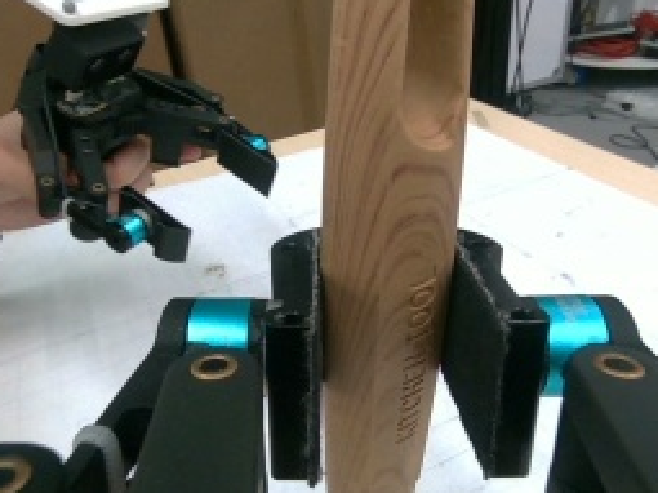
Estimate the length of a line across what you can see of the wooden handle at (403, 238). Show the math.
Actual size ≈ 2.0 cm
Edge pixels: (324, 234), (452, 242)
Size in the image = sqrt((452 - 324)^2 + (242 - 234)^2) = 128 px
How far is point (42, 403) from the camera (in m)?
0.328
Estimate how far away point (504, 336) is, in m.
0.075
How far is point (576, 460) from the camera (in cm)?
7.2
